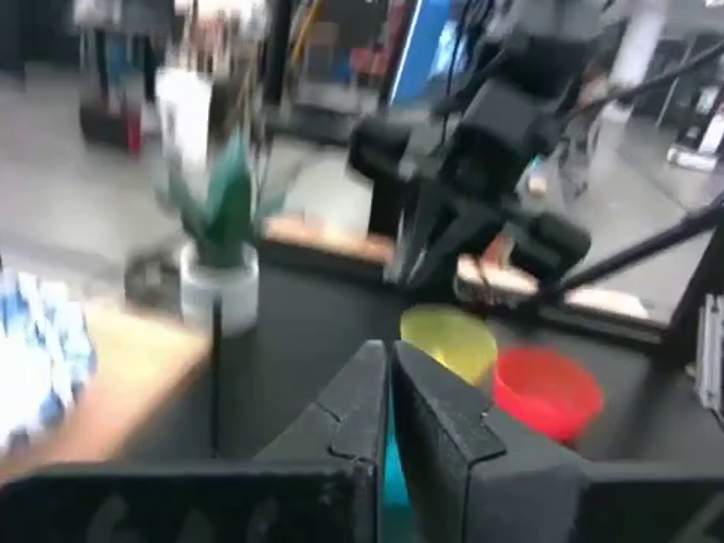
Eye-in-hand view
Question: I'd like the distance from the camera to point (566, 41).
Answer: 33.4 centimeters

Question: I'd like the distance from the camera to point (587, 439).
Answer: 54.9 centimeters

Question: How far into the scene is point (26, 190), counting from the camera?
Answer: 297.7 centimeters

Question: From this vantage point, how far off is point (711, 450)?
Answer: 56.3 centimeters

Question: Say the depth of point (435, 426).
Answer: 7.1 centimeters

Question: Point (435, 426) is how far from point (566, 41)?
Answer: 34.2 centimeters

